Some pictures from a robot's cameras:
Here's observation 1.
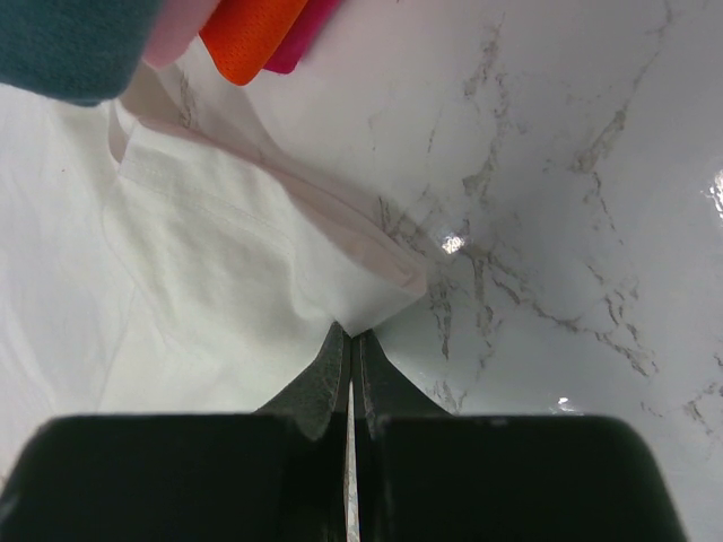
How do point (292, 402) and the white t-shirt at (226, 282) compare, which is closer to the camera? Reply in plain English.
Between point (292, 402) and the white t-shirt at (226, 282), the one that comes first in depth is point (292, 402).
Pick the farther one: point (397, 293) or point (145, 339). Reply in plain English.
From the camera's viewpoint, the farther of point (397, 293) and point (145, 339) is point (145, 339).
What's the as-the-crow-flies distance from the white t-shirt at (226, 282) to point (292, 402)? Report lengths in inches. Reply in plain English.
The 3D distance between the white t-shirt at (226, 282) and point (292, 402) comes to 3.7 inches.
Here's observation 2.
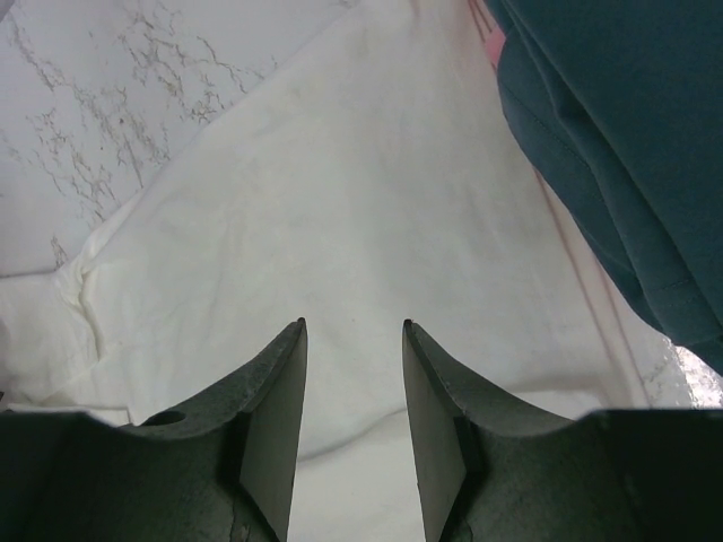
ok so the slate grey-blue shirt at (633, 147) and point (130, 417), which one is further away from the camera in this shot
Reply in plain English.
Seen from the camera, of the slate grey-blue shirt at (633, 147) and point (130, 417) the further one is point (130, 417).
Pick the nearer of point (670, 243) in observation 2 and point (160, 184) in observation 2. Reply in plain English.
For point (670, 243) in observation 2 versus point (160, 184) in observation 2, closer to the camera is point (670, 243) in observation 2.
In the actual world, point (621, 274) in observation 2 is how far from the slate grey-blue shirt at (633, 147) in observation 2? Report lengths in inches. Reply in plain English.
The slate grey-blue shirt at (633, 147) in observation 2 lies at a distance from point (621, 274) in observation 2 of about 2.1 inches.
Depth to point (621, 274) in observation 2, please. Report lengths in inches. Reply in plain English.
Seen from the camera, point (621, 274) in observation 2 lies at a depth of 6.8 inches.
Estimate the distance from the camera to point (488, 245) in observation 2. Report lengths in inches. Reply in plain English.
Point (488, 245) in observation 2 lies at roughly 9.4 inches from the camera.
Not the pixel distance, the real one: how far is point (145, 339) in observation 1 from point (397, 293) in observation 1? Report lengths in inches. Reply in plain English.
As the crow flies, point (145, 339) in observation 1 to point (397, 293) in observation 1 is 5.9 inches.
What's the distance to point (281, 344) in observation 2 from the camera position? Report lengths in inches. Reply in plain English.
The distance from the camera to point (281, 344) in observation 2 comes out to 4.8 inches.
